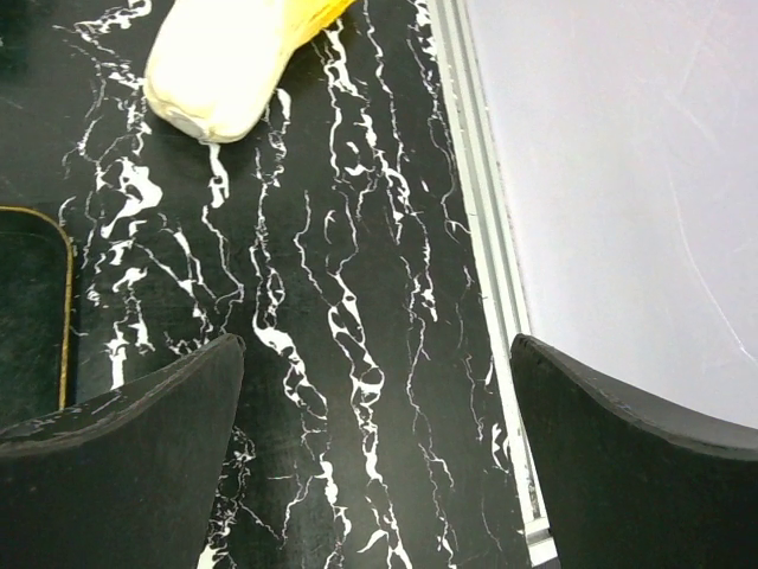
Operator: What distance along the pointing axis separates the jaws from the black rectangular tray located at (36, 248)?
Robot: 12.6 cm
Operator: side-to-side offset of the black rectangular tray from fingertips
Robot: left by 21.7 cm
